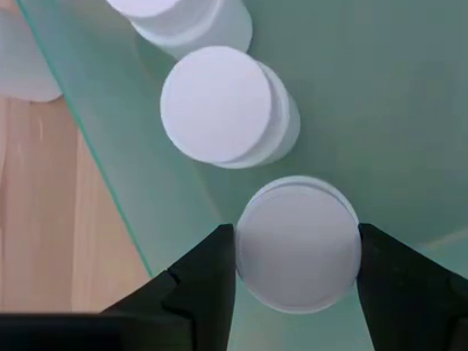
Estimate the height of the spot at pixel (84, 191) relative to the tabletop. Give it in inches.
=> Around 0.0 inches
